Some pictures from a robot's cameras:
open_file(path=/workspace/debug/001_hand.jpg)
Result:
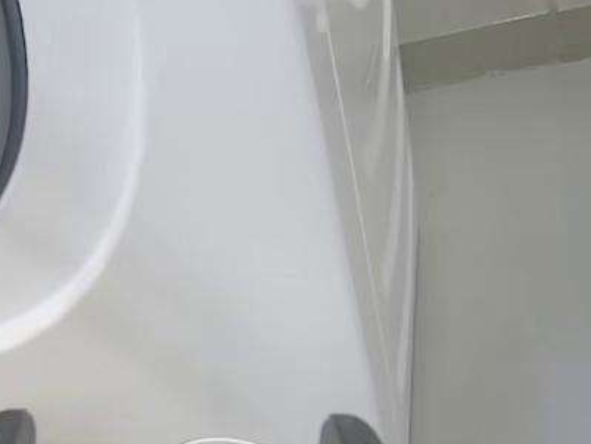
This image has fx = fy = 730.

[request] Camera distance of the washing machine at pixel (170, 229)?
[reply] approximately 37.0 cm
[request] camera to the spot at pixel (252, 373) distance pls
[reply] approximately 42.3 cm
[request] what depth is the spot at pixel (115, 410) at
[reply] approximately 46.0 cm
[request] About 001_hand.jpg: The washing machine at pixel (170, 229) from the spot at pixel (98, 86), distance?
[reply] approximately 7.9 cm
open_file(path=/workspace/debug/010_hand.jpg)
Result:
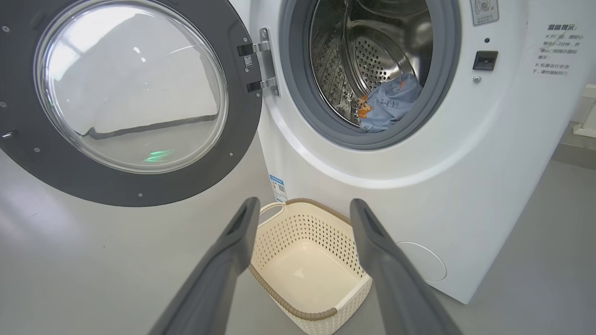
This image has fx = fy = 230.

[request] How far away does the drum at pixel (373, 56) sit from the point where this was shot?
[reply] approximately 64.6 cm
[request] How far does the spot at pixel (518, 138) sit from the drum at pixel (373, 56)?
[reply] approximately 48.2 cm
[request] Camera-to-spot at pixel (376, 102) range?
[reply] approximately 47.7 cm
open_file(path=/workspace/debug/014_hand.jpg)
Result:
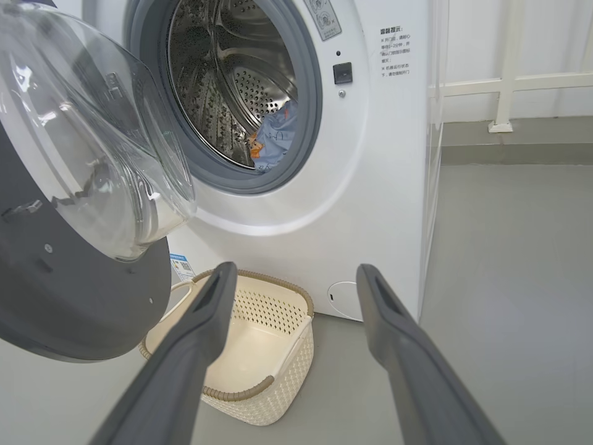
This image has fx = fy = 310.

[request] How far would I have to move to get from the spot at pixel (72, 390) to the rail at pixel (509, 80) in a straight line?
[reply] approximately 131.3 cm
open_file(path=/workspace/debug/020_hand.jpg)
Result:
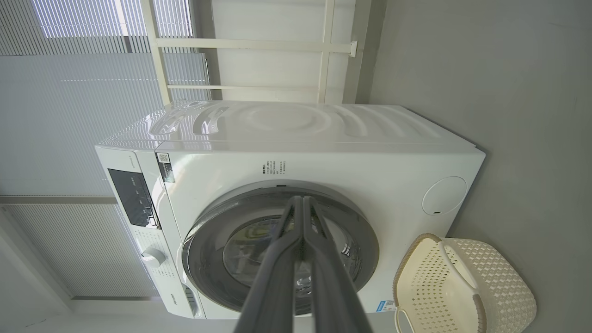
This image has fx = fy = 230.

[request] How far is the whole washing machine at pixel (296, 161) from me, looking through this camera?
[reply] approximately 44.4 cm
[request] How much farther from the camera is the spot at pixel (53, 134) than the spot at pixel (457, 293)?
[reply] approximately 59.3 cm
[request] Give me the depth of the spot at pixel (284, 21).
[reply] approximately 101.4 cm
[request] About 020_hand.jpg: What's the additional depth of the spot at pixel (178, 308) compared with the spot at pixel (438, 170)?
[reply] approximately 18.4 cm
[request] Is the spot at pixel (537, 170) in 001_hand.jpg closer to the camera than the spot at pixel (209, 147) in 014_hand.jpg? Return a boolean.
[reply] false
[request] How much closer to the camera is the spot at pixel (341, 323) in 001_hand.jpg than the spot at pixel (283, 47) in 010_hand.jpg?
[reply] 6.8 cm
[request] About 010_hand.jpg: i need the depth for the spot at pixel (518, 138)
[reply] approximately 25.5 cm
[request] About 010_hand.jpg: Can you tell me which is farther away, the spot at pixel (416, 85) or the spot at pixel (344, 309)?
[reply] the spot at pixel (416, 85)
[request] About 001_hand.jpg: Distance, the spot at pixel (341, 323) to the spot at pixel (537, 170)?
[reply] approximately 55.3 cm
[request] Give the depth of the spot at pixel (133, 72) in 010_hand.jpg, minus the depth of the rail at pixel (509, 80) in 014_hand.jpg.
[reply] -49.5 cm
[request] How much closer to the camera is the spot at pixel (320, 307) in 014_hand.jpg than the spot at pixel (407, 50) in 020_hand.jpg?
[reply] 21.7 cm
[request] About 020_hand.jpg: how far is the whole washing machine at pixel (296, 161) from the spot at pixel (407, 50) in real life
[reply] approximately 68.0 cm
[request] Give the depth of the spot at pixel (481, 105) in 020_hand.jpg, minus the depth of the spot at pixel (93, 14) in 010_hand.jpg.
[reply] 19.5 cm
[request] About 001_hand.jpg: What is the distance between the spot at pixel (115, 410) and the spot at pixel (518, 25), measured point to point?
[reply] approximately 71.5 cm
